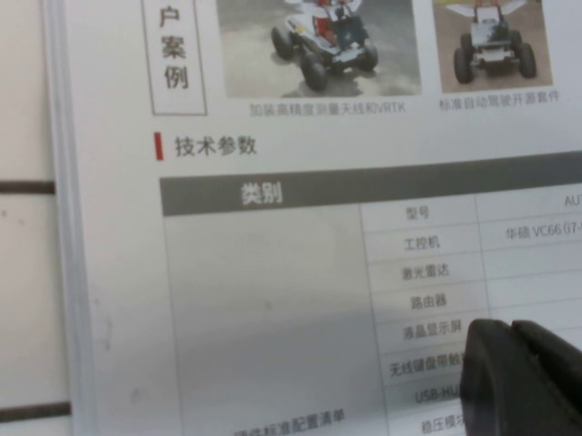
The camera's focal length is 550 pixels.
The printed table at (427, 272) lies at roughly 13.7 cm from the camera.
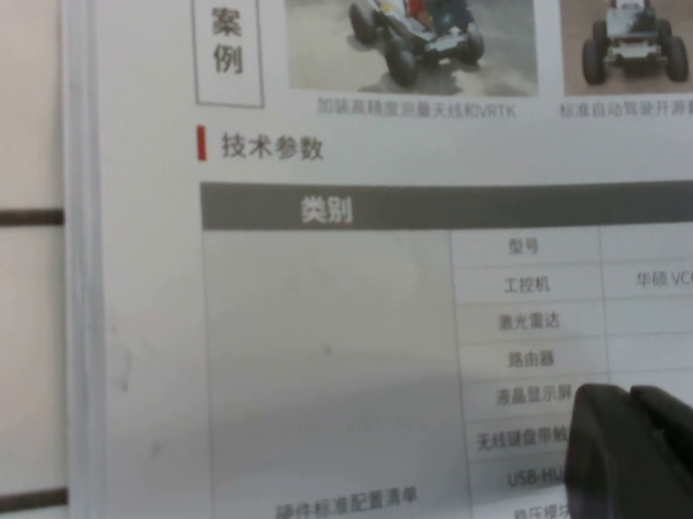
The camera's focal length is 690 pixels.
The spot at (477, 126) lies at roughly 14.0 cm from the camera.
